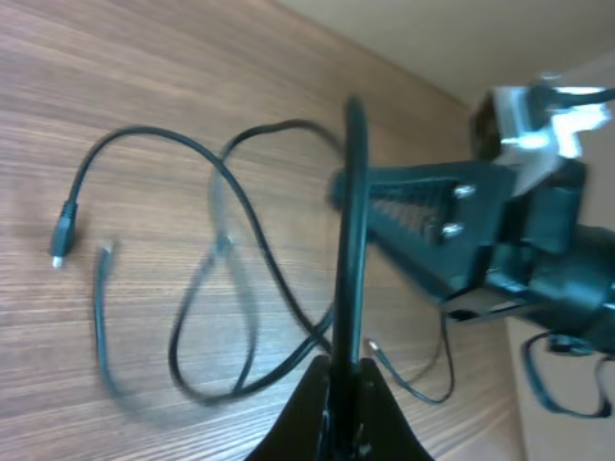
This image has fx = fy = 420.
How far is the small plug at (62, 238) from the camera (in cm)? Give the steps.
True size ≈ 5.4 cm
Edge pixels: (56, 267), (71, 202)
Size in the image = √((71 - 56)² + (267 - 202)²) = 67 px
Depth = focal length · true size / size in the image = 420 · 5.4 / 67 = 33.9 cm
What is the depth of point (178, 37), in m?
0.44
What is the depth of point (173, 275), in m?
0.39
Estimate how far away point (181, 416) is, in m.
0.37
